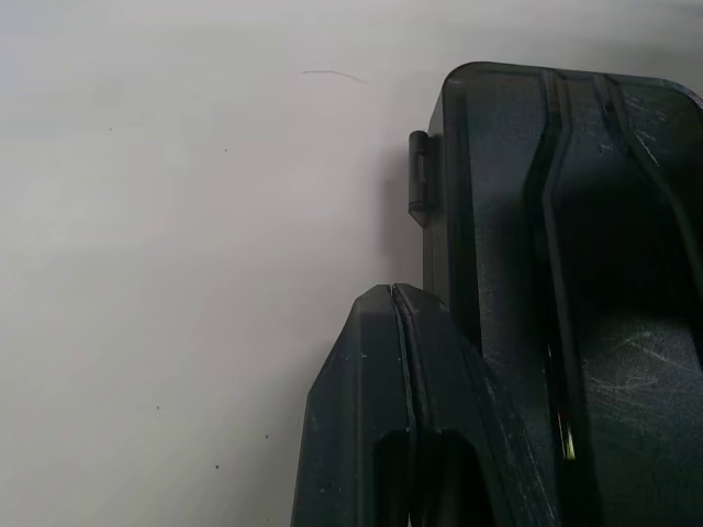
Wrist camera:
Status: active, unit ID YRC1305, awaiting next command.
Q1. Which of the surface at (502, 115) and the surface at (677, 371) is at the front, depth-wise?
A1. the surface at (677, 371)

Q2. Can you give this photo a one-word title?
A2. Case

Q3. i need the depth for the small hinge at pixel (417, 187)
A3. 10.9 cm

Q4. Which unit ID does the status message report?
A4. YRC1305

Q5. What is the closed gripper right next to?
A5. The gripper is next to a black case with a ridged lid.

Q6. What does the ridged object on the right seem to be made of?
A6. It seems to be made of hard plastic.

